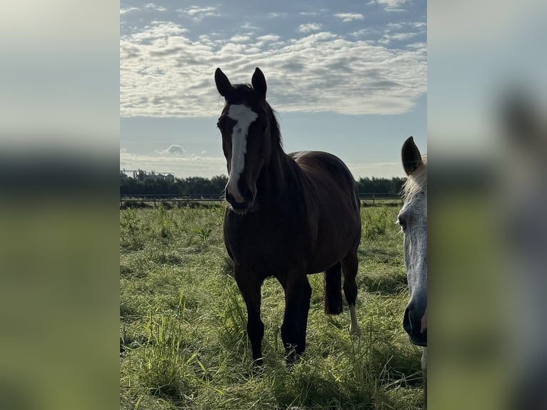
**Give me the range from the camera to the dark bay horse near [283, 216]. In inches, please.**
142.5 in

